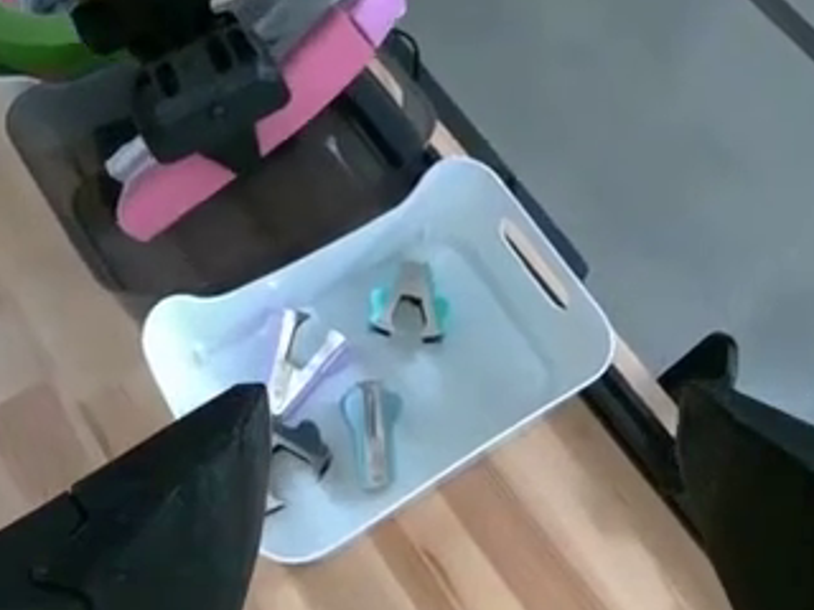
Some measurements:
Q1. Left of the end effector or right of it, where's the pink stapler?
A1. left

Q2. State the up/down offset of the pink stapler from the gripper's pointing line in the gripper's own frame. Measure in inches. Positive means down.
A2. -1.3

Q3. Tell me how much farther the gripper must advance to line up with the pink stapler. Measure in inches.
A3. 12.2

